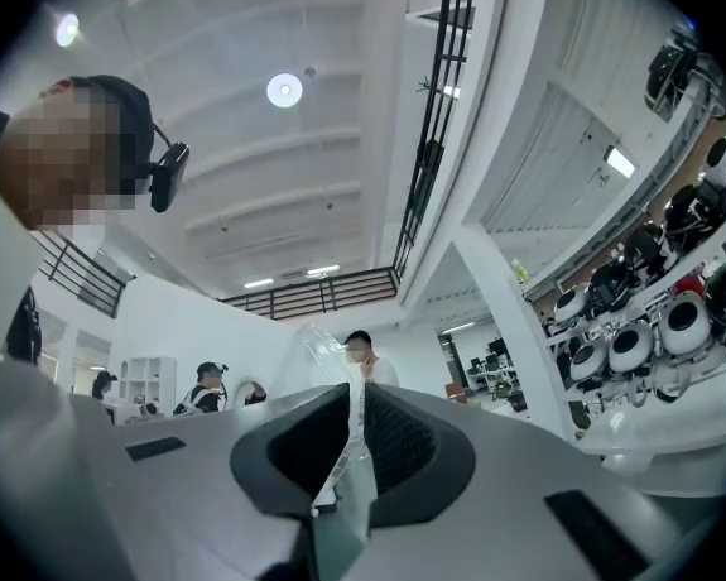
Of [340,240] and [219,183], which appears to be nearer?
[219,183]

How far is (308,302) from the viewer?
14.007 feet

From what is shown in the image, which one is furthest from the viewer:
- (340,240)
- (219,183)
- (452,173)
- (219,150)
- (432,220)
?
(340,240)

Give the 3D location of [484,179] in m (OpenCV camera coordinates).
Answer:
(0.981, -0.893, 1.264)

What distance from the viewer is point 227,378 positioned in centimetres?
187.1

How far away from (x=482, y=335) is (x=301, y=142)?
9.159 m

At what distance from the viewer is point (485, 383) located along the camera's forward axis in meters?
5.889

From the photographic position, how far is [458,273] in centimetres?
332.0

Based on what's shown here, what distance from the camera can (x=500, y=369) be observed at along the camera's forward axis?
494.9 cm

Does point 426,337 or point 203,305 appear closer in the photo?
point 203,305

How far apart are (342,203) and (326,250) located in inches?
86.01

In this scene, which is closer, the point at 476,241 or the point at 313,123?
the point at 476,241

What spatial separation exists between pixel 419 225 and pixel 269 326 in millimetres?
2696

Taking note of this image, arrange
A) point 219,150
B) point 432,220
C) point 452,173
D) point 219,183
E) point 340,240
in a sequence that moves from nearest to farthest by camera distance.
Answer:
1. point 452,173
2. point 432,220
3. point 219,150
4. point 219,183
5. point 340,240

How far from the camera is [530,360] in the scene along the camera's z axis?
1.129 meters

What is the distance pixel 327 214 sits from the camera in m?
5.995

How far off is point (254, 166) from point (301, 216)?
2108 mm

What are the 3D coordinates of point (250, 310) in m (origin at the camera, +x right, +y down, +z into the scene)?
(-2.697, 0.470, 4.155)

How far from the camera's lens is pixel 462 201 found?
156.9cm

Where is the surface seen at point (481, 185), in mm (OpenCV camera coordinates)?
(979, -869, 1306)

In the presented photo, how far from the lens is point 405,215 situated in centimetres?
334.8

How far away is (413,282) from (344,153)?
160.39 inches

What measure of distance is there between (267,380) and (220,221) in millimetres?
5615
